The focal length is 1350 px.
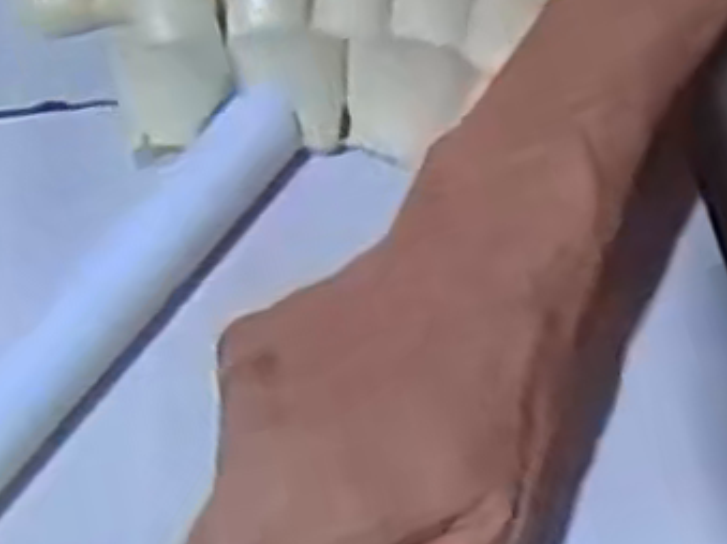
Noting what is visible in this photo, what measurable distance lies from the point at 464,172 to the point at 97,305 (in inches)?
4.79

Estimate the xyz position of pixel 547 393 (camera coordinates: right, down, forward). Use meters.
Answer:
(0.043, 0.029, 0.323)

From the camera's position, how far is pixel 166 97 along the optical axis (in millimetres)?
428

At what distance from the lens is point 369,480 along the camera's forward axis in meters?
0.30

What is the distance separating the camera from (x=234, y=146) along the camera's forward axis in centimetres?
42.0

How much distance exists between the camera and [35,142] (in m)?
0.44

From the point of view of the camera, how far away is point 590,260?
33.3 centimetres

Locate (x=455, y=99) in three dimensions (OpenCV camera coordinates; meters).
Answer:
(0.029, -0.055, 0.440)

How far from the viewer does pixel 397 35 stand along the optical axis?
0.45 meters

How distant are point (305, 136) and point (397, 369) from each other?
13.1 cm

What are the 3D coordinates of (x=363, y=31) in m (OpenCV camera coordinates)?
(-0.001, -0.079, 0.448)

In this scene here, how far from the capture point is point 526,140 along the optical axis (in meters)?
0.34

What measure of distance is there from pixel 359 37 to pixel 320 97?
2.9 cm

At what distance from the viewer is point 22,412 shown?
37.9cm

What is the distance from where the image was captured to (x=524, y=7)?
0.46 meters
